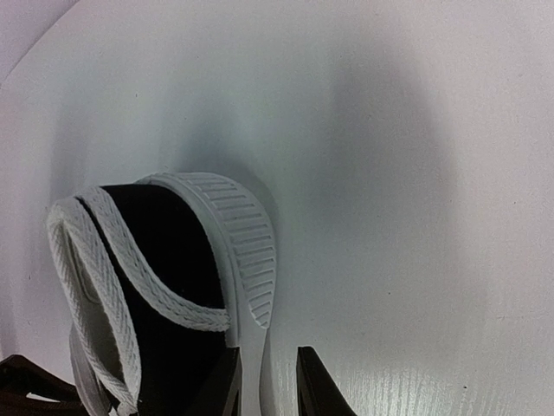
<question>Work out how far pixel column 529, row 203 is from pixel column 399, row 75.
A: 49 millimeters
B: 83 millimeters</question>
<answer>B</answer>
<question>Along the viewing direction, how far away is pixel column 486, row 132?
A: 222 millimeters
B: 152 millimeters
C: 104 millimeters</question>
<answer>C</answer>
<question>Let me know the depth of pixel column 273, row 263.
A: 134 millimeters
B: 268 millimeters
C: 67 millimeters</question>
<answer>A</answer>
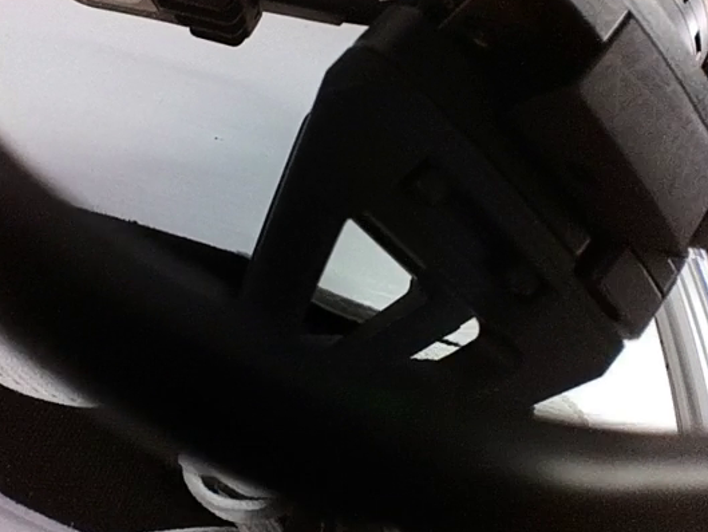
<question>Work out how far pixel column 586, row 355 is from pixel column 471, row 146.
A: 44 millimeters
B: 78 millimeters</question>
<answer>A</answer>
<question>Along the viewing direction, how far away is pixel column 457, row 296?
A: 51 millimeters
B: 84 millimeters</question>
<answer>B</answer>
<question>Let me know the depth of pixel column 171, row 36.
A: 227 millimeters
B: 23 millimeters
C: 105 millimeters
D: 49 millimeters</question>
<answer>A</answer>
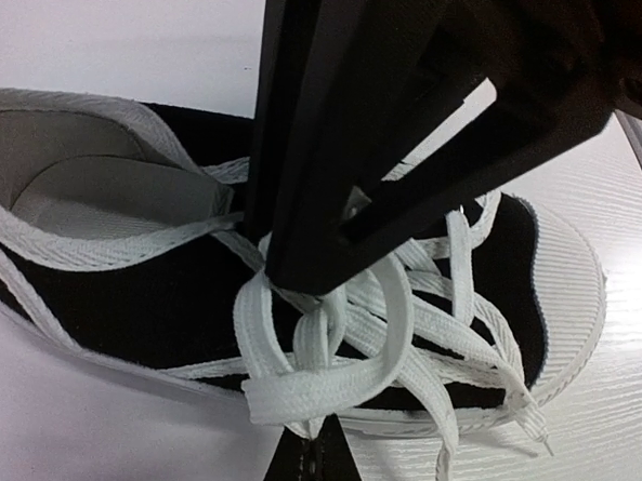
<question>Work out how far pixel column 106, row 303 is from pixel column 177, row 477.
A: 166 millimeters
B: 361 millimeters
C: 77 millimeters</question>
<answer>C</answer>
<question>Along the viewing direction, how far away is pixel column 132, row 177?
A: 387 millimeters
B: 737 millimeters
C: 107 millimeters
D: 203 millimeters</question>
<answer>C</answer>
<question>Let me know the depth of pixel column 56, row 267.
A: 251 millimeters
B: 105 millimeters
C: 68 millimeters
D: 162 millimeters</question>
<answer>C</answer>
